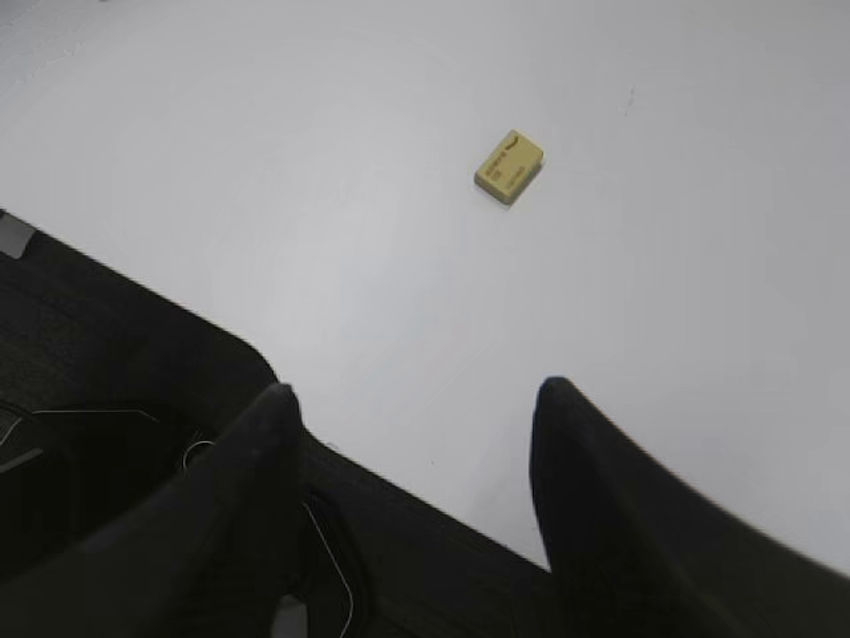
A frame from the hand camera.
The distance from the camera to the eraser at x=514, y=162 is 331mm.
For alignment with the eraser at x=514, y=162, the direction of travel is right.
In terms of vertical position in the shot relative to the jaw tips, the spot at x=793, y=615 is further down.
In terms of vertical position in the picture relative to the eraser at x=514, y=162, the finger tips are further down.
